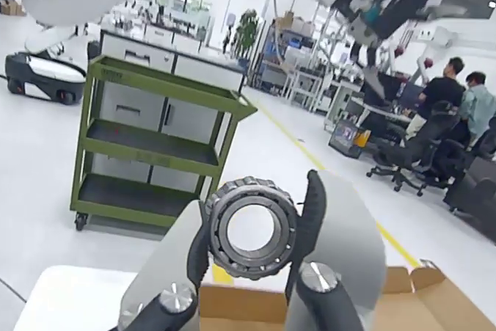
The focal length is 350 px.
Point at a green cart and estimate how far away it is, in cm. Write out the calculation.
Location: (151, 153)
Edges: (78, 140), (224, 165)
Apparent size = √((224 − 78)² + (165 − 140)²) = 148 px
True size ≈ 61.4 cm
Depth = focal length × true size / apparent size = 350 × 61.4 / 148 = 145.2 cm
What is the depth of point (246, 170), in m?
2.793
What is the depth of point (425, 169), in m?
3.572
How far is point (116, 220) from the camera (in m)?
1.772
